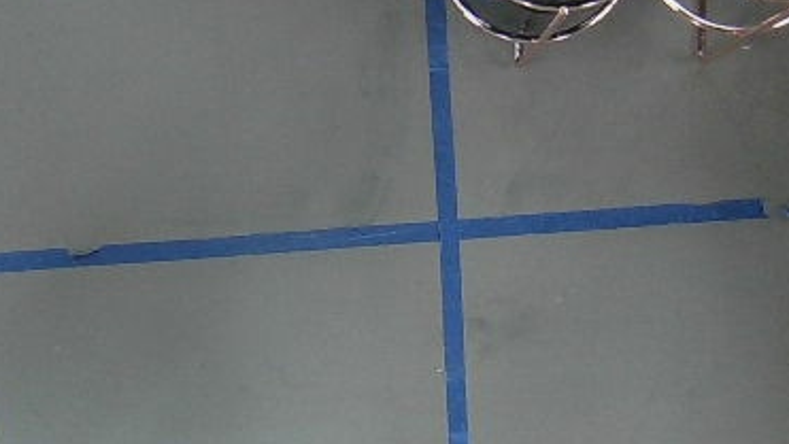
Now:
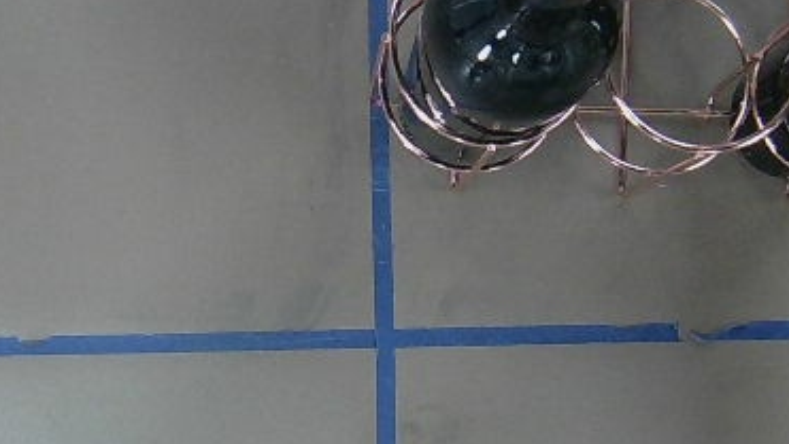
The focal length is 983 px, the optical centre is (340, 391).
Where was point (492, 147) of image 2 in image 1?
[564, 11]
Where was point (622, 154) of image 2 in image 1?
[702, 14]
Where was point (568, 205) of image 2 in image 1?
[643, 74]
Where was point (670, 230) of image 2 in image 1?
[755, 96]
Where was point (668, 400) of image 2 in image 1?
[754, 282]
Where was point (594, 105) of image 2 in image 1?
out of view
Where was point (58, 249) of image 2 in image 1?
[102, 153]
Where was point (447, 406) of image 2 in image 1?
[517, 299]
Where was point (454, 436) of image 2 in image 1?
[525, 330]
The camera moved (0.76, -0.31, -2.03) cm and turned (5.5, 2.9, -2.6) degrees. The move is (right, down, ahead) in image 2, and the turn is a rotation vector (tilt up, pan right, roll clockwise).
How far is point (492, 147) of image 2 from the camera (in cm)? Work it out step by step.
Match in image 1: (564, 11)
Lens distortion: small
Without the rotation = (564, 11) rotated by (-5.5, -2.9, 2.6) degrees = (520, 128)
Disparity in x = 520 - 492 = 28 px
Pixels from centre = 520 - 340 = 180 px
Depth = (focal length * move right - pixels from centre * move ahead) / disparity = (983 * 0.76 - 180 * (-2.03)) / 28 = (747.08 - (-365.4)) / 28 = 1112.48 / 28 = 39.7 cm
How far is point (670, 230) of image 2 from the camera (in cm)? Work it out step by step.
Match in image 1: (755, 96)
Lens distortion: small
Without the rotation = (755, 96) rotated by (-5.5, -2.9, 2.6) degrees = (699, 218)
Disparity in x = 699 - 670 = 29 px
Pixels from centre = 699 - 340 = 359 px
Depth = (focal length * move right - pixels from centre * move ahead) / disparity = (983 * 0.76 - 359 * (-2.03)) / 29 = (747.08 - (-728.77)) / 29 = 1475.85 / 29 = 50.9 cm
